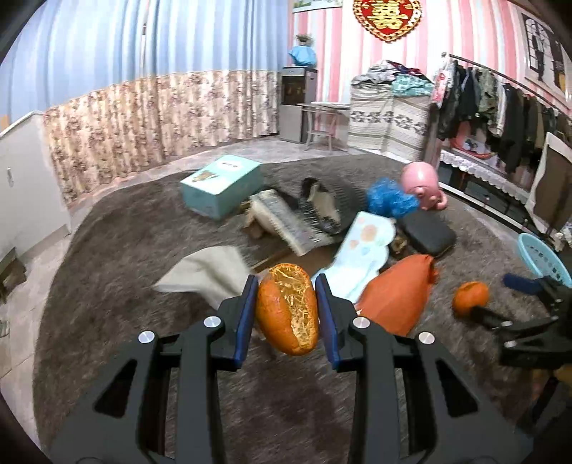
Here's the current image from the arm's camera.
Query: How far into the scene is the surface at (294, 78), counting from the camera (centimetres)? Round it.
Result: 230
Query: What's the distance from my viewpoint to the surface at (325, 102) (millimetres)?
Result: 2283
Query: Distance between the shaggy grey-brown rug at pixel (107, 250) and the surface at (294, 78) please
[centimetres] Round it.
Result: 282
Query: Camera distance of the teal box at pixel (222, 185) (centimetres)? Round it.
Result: 28
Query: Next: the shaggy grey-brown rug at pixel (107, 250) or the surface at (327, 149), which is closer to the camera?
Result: shaggy grey-brown rug at pixel (107, 250)
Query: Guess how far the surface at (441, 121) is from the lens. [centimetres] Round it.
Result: 133
